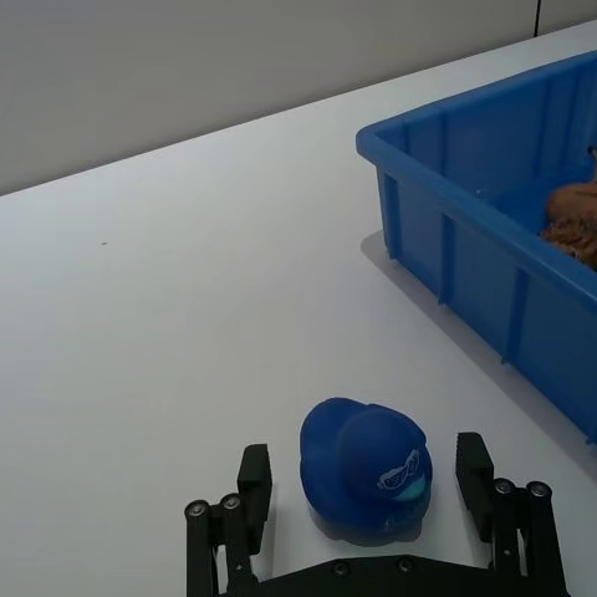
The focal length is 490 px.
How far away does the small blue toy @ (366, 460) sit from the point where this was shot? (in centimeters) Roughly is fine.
Approximately 14 cm.
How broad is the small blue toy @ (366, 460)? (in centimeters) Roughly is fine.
Approximately 4 cm.
